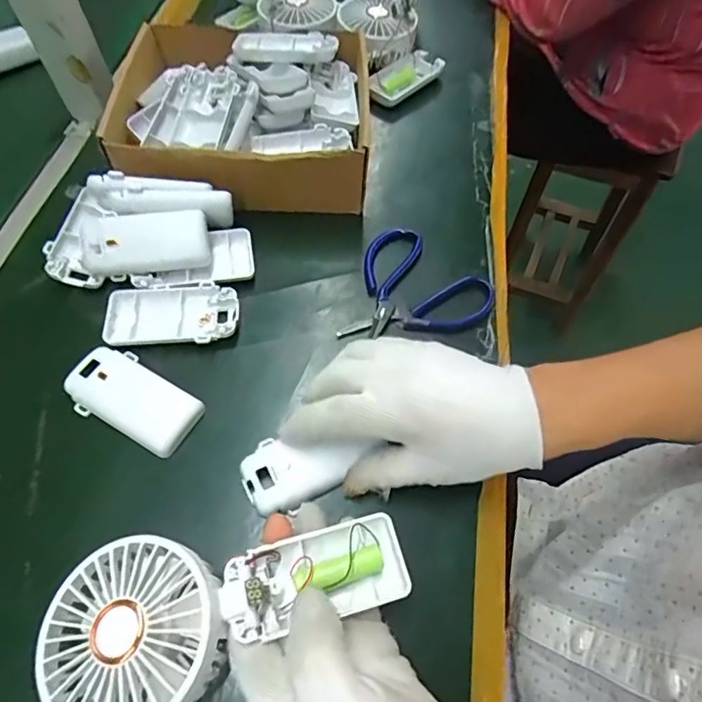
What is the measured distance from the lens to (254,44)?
0.465 meters

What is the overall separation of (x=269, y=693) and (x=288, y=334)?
0.229m

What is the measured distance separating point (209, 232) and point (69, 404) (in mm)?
167

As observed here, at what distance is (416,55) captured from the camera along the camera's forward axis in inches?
21.32

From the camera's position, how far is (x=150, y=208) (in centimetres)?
38.7

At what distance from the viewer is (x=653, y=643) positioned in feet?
0.925

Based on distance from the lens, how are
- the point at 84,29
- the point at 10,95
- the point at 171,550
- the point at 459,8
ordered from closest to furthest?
the point at 171,550, the point at 84,29, the point at 10,95, the point at 459,8

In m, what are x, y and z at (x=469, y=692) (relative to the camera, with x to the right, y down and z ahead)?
(0.067, 0.194, 0.284)

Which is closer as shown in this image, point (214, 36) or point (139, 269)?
point (139, 269)

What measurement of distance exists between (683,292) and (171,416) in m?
1.307

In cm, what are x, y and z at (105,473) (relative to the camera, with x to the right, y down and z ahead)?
(-16.1, 8.1, 32.9)

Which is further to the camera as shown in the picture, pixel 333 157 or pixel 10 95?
pixel 10 95

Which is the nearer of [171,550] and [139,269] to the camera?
[171,550]

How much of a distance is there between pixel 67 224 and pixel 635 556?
1.578ft

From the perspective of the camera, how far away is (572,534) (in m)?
0.388

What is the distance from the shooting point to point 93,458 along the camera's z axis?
33.3 cm

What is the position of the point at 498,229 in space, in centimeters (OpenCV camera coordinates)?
(13.3, -11.0, 45.3)

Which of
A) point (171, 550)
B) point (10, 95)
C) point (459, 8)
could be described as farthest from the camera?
point (459, 8)

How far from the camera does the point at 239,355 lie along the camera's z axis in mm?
371

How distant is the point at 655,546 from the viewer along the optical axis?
311 millimetres

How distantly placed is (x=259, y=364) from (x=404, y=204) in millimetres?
203

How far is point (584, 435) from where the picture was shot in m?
0.298

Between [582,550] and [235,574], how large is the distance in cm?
26.7
